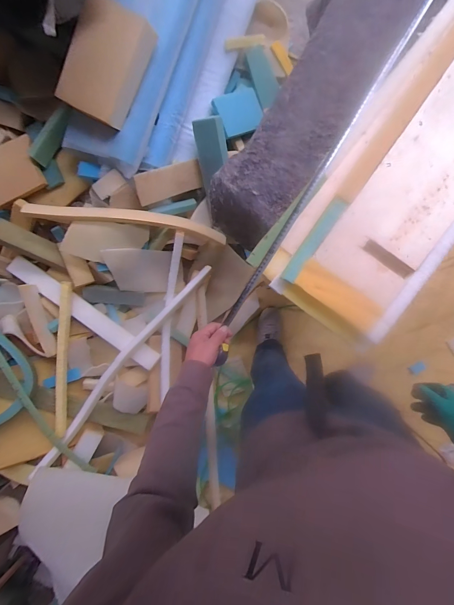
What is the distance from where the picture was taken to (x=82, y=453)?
143.6cm

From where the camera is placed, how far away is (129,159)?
1117 mm

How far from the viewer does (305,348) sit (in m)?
1.395

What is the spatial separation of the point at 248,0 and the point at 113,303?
1354 mm

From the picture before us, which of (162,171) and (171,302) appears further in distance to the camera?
(171,302)

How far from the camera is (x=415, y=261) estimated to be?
0.637 m

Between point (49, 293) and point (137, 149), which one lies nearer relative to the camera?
point (137, 149)

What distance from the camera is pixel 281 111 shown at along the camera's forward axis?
2.521 ft

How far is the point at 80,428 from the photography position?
1.405m

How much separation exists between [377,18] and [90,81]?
83.2cm

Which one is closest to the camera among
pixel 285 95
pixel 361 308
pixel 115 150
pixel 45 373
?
pixel 361 308

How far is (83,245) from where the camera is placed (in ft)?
4.027

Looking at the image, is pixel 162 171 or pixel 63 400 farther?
pixel 63 400

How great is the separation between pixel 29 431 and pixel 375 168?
171.7 centimetres

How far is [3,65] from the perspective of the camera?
3.765ft

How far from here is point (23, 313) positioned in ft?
4.730

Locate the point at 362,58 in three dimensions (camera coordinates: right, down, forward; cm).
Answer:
(31.7, -56.9, 70.1)

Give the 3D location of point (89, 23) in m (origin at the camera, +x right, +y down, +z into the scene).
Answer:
(-0.413, -0.839, 0.905)

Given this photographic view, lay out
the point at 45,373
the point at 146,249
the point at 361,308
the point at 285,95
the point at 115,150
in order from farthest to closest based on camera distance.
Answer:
the point at 45,373
the point at 146,249
the point at 115,150
the point at 285,95
the point at 361,308

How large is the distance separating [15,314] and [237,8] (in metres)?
1.602

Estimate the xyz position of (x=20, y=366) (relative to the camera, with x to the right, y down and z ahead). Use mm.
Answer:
(-951, 294, 1385)

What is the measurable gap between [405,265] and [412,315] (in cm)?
85.9

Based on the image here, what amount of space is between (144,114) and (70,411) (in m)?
1.316
